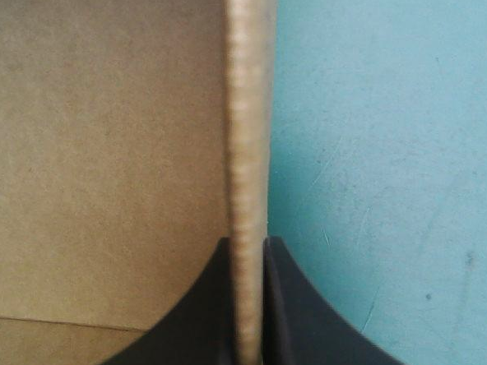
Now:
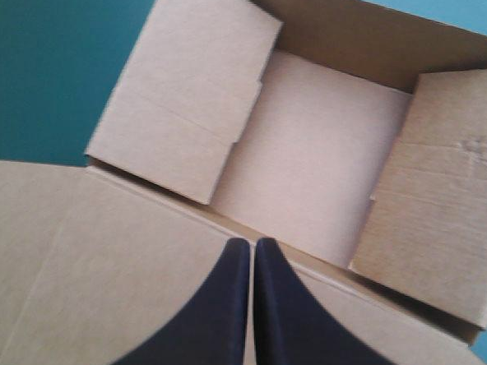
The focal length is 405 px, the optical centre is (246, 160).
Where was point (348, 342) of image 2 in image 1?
on the gripper
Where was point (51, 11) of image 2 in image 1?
out of view
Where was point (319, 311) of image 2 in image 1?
on the gripper
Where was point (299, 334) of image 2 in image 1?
on the gripper
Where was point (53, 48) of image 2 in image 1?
out of view
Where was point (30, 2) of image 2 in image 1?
out of view
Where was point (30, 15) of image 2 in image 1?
out of view
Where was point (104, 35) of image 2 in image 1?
out of view
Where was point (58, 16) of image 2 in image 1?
out of view
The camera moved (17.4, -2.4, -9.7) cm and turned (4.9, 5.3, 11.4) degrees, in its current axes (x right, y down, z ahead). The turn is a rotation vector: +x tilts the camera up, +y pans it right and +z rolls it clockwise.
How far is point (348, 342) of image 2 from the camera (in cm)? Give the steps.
Match in image 1: it moves with the camera, so can't triangulate
Estimated depth ≈ 7.0 cm
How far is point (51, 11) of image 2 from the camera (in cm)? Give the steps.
Match in image 1: out of view, so can't triangulate
Estimated depth ≈ 48.8 cm
